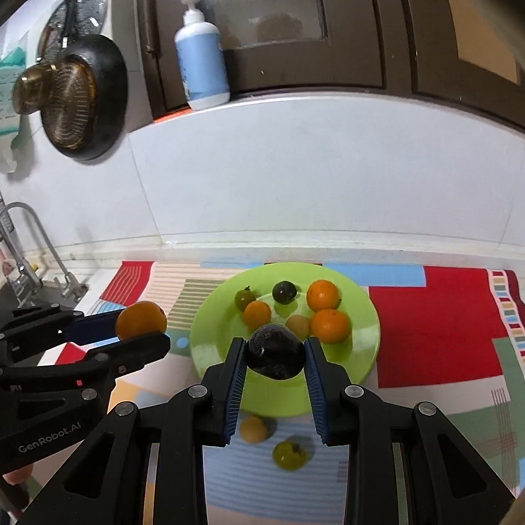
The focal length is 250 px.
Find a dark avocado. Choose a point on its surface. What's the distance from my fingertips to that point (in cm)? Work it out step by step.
Where the fingertips would meet: at (277, 346), depth ≈ 12.9 cm
Dark avocado: at (276, 351), depth ≈ 10.3 cm
Forward = object depth − fingertip depth = 10.3 − 12.9 = -2.6 cm
Right of the fingertips ≈ 0.0 cm
Down from the fingertips ≈ -0.5 cm
Straight-line distance = √(forward² + right² + down²) = √((-2.6)² + 0.0² + (-0.5)²) = 2.6 cm
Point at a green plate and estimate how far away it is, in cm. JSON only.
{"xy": [364, 343], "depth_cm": 24.4}
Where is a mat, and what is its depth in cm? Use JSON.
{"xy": [433, 335], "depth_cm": 25.2}
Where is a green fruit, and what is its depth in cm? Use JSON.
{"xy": [290, 455], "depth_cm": 16.3}
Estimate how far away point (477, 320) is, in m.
0.25
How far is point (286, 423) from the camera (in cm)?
20.5
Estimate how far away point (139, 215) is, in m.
0.37
